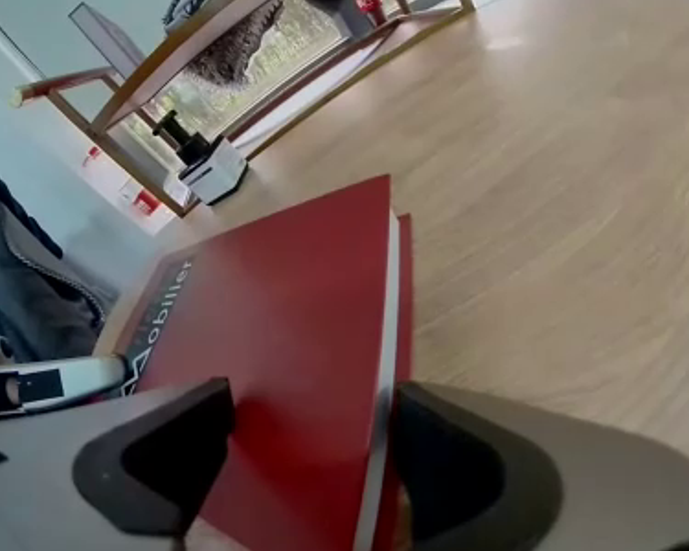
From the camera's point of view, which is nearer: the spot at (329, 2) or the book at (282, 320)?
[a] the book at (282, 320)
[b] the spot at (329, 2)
a
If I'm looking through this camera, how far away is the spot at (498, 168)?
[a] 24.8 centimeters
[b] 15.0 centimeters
b
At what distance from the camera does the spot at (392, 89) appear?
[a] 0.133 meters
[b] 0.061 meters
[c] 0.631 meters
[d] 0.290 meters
d
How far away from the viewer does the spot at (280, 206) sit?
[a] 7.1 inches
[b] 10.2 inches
b
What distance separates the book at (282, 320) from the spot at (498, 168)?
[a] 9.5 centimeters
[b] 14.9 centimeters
b
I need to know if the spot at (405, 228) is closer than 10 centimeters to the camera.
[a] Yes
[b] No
b
